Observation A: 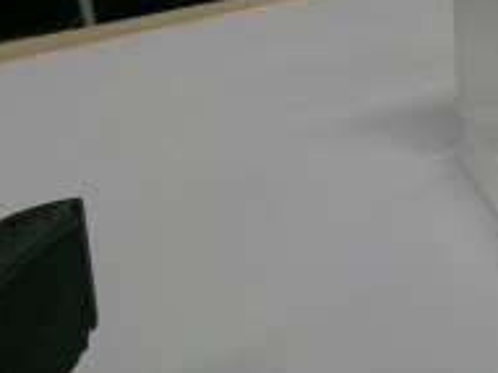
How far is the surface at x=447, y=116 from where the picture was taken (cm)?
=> 28.1 centimeters
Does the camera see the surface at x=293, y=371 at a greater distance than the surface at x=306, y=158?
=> No
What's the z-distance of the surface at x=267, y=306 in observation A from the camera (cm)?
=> 19.2 centimeters
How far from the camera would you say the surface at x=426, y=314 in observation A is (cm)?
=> 18.1 centimeters
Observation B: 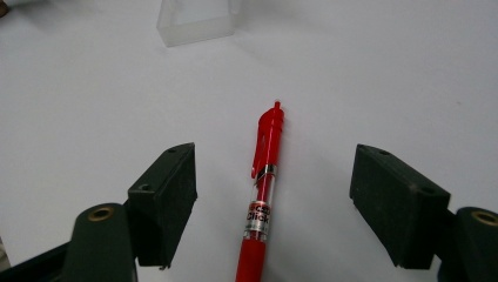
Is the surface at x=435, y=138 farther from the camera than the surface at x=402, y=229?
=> Yes
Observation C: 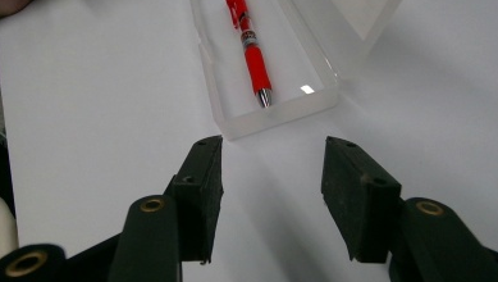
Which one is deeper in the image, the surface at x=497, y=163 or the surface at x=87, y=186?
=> The surface at x=87, y=186
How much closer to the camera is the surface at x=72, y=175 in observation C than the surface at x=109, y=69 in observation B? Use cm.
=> 6.0 centimeters
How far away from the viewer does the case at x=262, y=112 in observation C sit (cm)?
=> 15.3 centimeters
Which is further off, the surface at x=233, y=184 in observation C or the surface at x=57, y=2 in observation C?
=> The surface at x=57, y=2 in observation C
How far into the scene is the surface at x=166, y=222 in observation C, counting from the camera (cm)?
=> 6.3 centimeters
